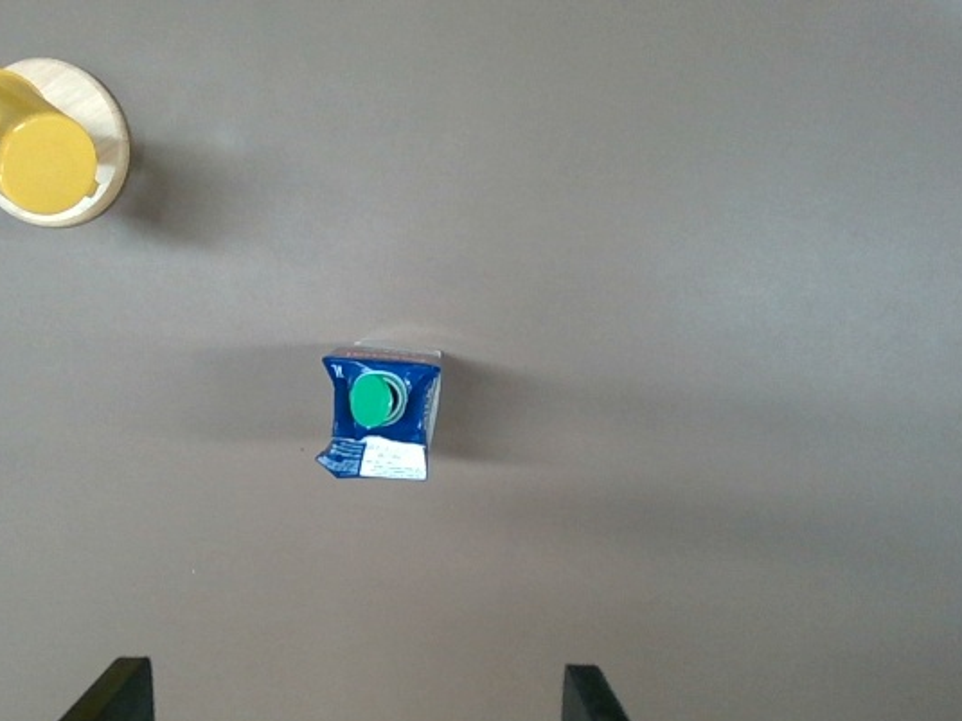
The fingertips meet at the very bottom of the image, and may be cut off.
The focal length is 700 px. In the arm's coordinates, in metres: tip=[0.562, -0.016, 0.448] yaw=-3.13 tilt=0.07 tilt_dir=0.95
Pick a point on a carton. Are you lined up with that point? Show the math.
Carton: at (382, 414)
Where the gripper would land: (412, 436)
Error right in the picture: about -0.011 m
Error up in the picture: about 0.042 m
Picture right, in the arm's axes = (cos(yaw), sin(yaw)) = (cos(-3.13), sin(-3.13)) = (-1.000, -0.012)
Picture up, in the arm's axes = (-sin(yaw), cos(yaw)) = (0.012, -1.000)
Move = error right * picture right + error up * picture up = -0.011 * (-1.000, -0.012) + 0.042 * (0.012, -1.000) = (0.012, -0.042) m
Goal = tip + move = (0.562, -0.016) + (0.012, -0.042) = (0.574, -0.058) m
Distance to move = sqrt(0.012^2 + (-0.042)^2) = 0.044 m
Lined up (within 0.02 m)? 0.044 >= 0.02, so no
